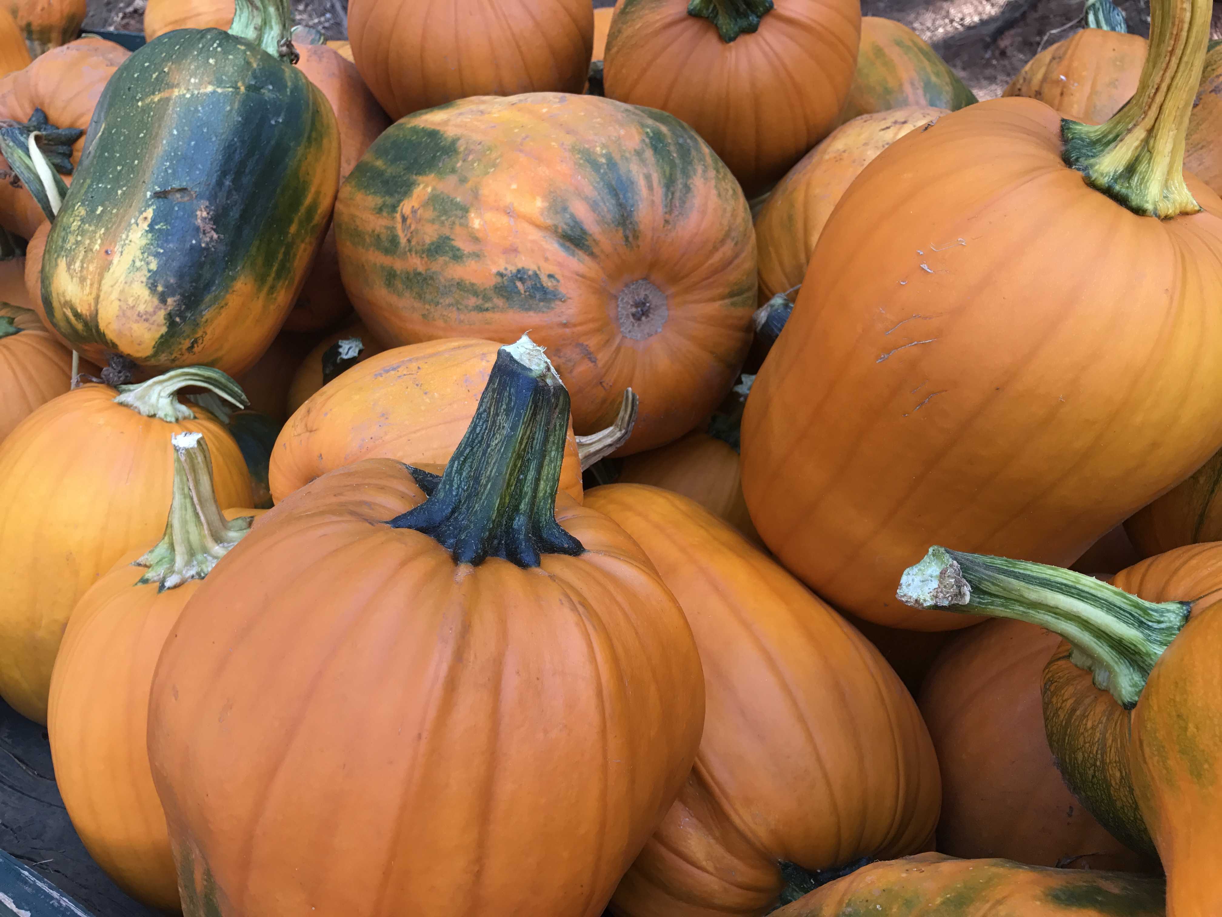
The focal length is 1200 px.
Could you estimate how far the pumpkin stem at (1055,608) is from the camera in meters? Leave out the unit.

0.526

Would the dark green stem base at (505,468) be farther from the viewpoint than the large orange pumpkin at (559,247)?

No

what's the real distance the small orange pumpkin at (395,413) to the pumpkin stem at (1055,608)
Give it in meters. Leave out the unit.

0.387

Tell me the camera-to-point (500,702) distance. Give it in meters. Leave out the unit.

0.509

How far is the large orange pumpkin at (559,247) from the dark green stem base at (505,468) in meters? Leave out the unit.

0.295

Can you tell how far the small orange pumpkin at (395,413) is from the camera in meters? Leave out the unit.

0.717

